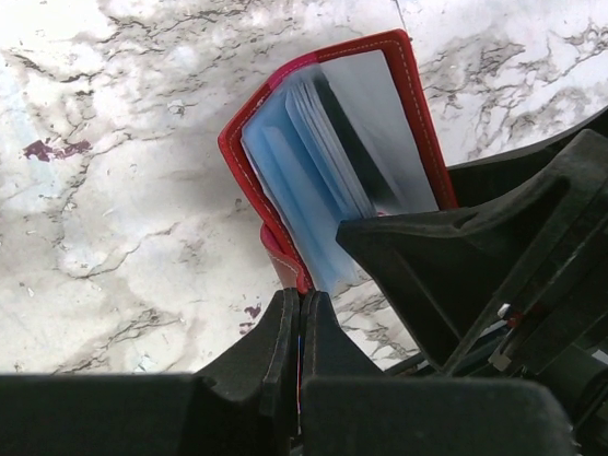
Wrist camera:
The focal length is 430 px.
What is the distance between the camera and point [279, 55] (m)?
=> Estimated at 0.220 metres.
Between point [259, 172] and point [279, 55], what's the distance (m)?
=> About 0.077 metres, straight-line.
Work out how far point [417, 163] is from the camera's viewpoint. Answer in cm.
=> It's about 18.7 centimetres away.
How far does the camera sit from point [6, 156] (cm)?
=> Looks like 18.6 centimetres.
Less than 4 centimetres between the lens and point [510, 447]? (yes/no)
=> Yes.
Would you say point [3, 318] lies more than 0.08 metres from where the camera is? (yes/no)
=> Yes.
